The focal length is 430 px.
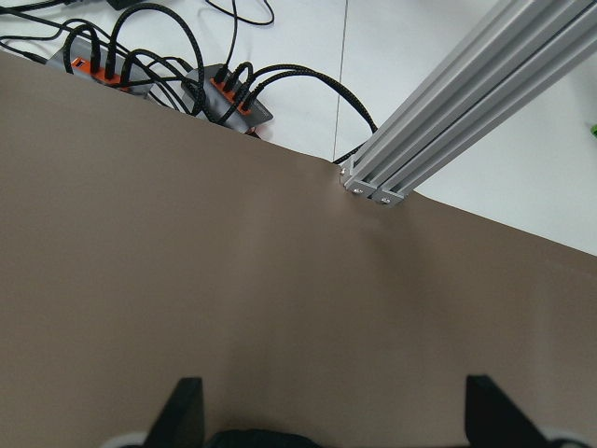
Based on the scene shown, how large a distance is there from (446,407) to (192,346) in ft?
0.78

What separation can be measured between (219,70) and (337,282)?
283 mm

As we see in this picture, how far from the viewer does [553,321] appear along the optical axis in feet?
1.66

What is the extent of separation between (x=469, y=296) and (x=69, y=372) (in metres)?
0.38

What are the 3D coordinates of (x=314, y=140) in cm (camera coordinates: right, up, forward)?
(2.1, 11.4, 57.6)

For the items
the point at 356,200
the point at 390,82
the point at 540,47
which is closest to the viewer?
the point at 540,47

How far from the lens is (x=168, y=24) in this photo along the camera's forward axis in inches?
21.30

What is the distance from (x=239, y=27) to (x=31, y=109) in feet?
1.11

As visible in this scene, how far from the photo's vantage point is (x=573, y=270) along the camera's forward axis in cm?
56.0

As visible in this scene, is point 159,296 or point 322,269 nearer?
point 159,296

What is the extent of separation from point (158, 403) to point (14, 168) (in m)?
0.21

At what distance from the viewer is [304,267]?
397mm

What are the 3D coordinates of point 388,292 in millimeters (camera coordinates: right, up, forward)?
(88, -65, 425)

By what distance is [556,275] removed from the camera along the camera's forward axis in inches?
21.32

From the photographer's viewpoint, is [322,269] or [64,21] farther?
[64,21]

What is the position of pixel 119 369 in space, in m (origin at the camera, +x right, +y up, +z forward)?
(-0.124, -0.099, 0.300)

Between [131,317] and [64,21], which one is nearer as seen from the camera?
[131,317]

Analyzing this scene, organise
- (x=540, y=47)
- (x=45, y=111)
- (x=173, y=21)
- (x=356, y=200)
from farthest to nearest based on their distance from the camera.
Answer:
1. (x=173, y=21)
2. (x=356, y=200)
3. (x=45, y=111)
4. (x=540, y=47)

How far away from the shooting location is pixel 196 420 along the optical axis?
127 mm

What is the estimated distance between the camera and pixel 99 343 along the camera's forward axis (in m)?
0.30

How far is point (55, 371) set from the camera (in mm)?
283

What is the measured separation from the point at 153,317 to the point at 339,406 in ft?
0.54

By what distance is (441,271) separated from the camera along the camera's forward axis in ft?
1.53
